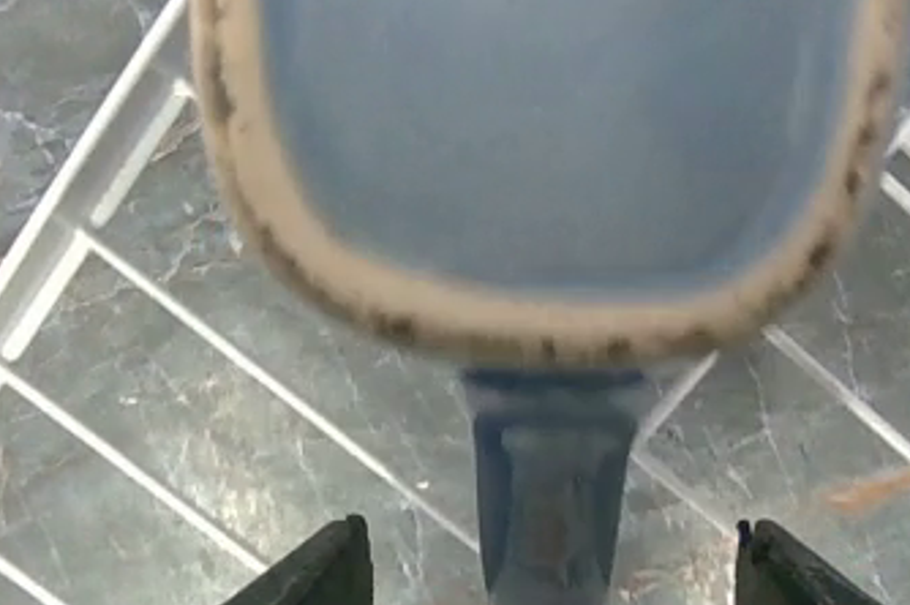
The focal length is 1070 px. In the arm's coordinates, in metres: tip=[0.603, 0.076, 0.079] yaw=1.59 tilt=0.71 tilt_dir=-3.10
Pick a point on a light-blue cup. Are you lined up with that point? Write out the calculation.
Light-blue cup: pixel (548, 44)
Where the gripper would land, going straight down: (558, 466)
Gap right in the picture: about 0.001 m
Gap up in the picture: about 0.055 m
Picture right, in the arm's axes = (cos(yaw), sin(yaw)) = (cos(1.59), sin(1.59)) = (-0.019, 1.000)
Picture up, in the arm's axes = (-sin(yaw), cos(yaw)) = (-1.000, -0.019)
Move = gap right * picture right + gap up * picture up = 0.001 * (-0.019, 1.000) + 0.055 * (-1.000, -0.019) = (-0.055, 0.000) m
Target = tip + move = (0.603, 0.076) + (-0.055, 0.000) = (0.548, 0.076) m
Length of the move = sqrt((-0.055)^2 + 0.000^2) = 0.055 m
Lined up (within 0.02 m)? 0.055 >= 0.02, so no
